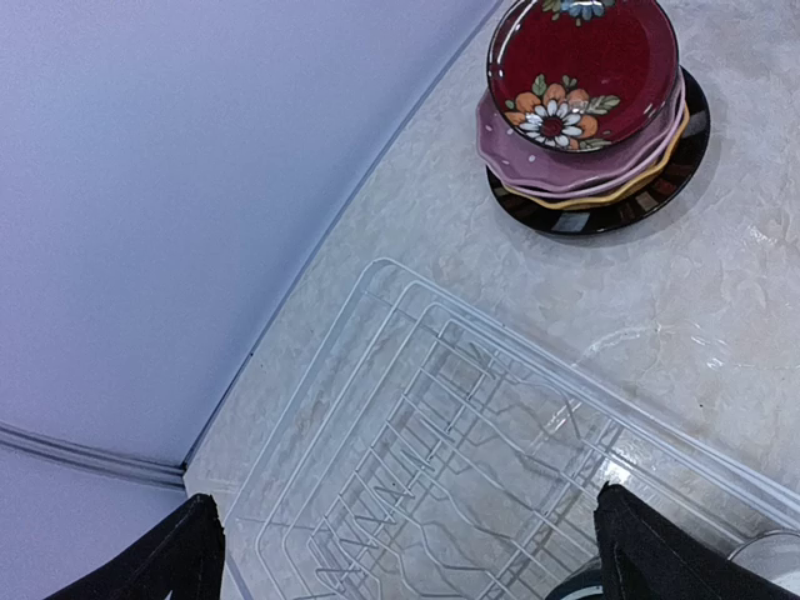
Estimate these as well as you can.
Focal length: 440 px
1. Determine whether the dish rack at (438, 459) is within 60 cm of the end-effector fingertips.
Yes
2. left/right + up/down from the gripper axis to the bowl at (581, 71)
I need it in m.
Right 0.143 m, up 0.119 m
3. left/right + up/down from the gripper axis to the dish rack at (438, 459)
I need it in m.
Right 0.032 m, down 0.200 m
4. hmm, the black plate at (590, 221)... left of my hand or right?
Right
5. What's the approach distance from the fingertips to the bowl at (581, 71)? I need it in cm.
Roughly 28.4 cm
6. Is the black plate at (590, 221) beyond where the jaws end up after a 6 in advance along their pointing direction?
Yes
